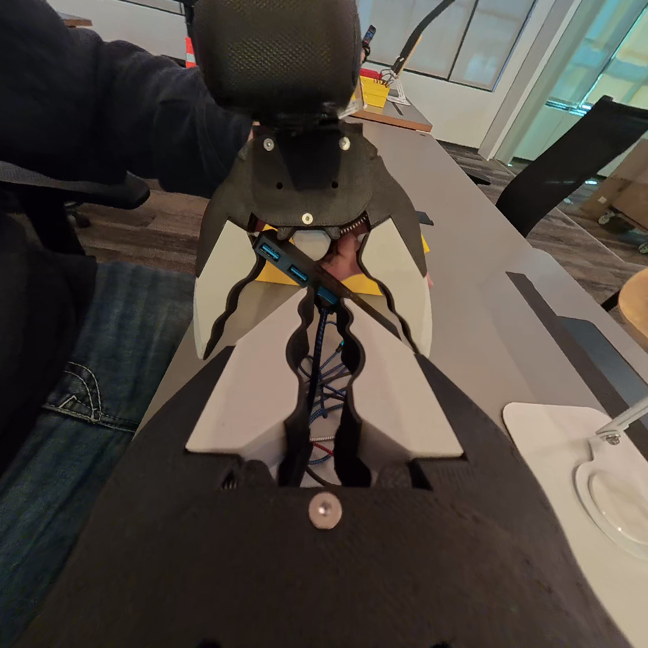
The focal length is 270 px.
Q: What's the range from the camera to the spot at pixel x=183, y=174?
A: 28.0 centimetres
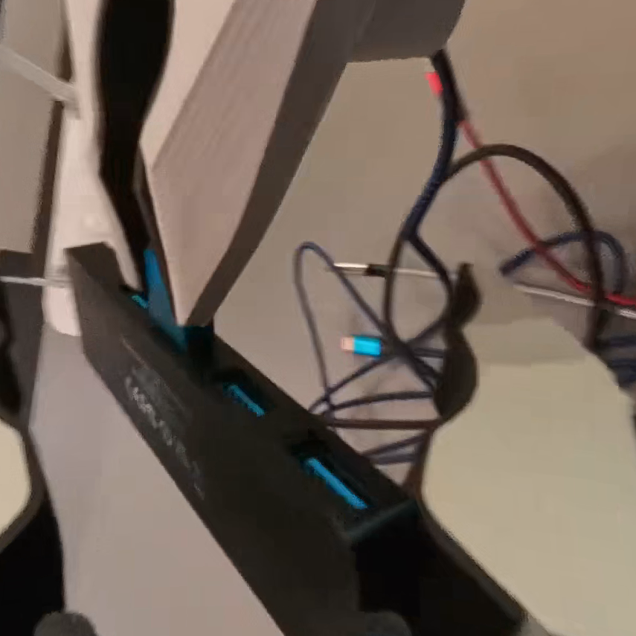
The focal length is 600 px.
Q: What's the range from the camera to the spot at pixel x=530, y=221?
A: 27.1 centimetres
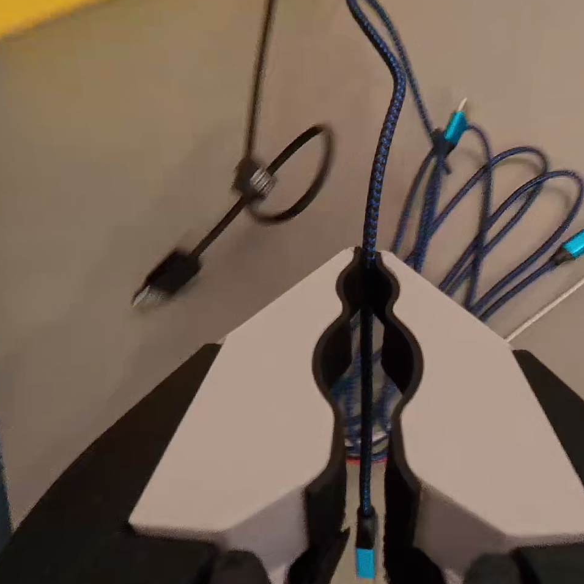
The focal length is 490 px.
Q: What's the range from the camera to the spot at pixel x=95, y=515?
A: 6.9 centimetres
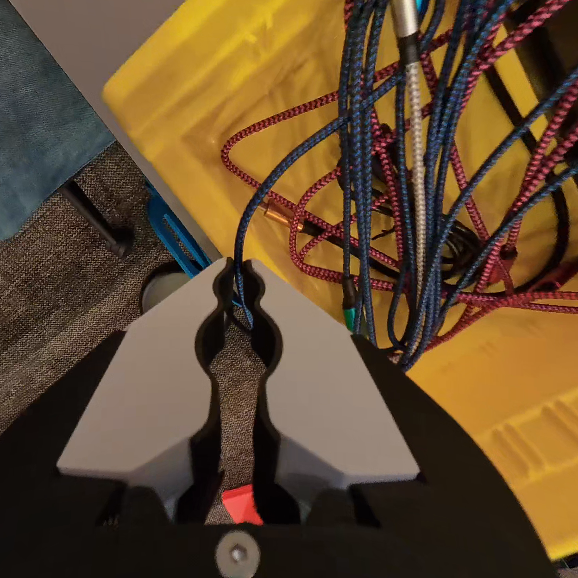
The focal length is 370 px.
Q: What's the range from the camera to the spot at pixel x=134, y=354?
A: 8.3 centimetres
